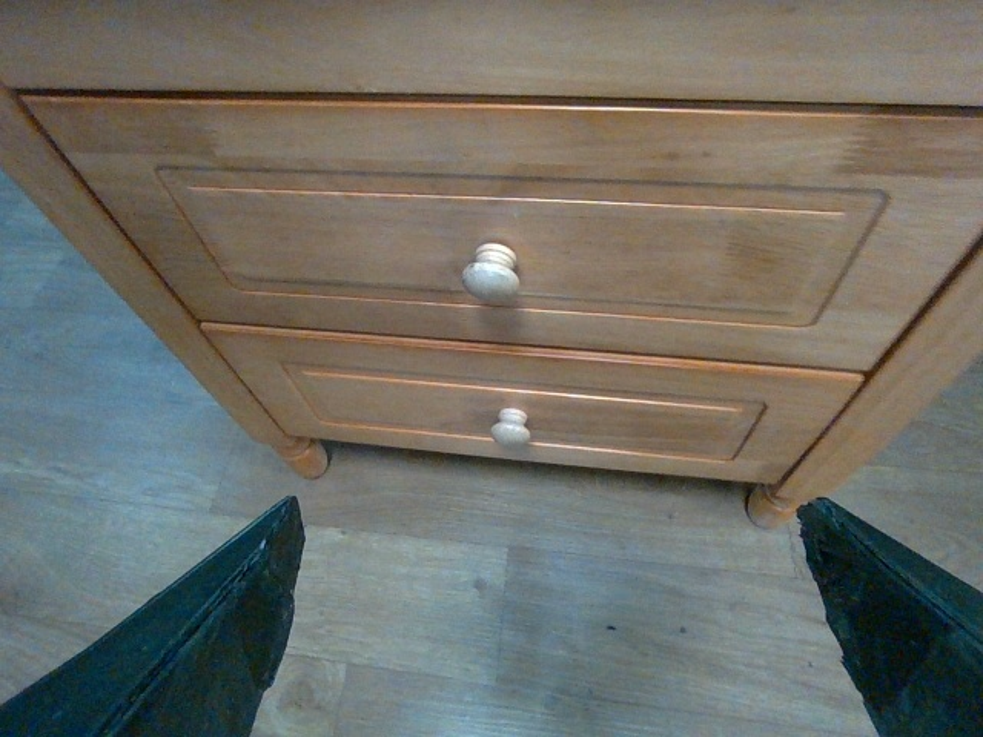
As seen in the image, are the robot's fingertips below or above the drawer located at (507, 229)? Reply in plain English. In the image, the robot's fingertips are below the drawer located at (507, 229).
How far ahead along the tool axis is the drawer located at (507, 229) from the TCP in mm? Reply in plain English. Counting only the direction the gripper points, the drawer located at (507, 229) is ahead of the jaw tips by 178 millimeters.
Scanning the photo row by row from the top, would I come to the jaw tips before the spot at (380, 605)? Yes.
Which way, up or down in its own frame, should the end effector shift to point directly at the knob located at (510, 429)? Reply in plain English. For pointing at the knob located at (510, 429), the required vertical shift in the end effector's frame is down.
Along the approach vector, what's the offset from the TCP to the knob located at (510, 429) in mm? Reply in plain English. To be level with the knob located at (510, 429), the gripper must still advance 235 millimeters.
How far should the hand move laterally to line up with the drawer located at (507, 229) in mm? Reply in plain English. The sideways correction needed to align the end effector with the drawer located at (507, 229) is 2 millimeters to the left.
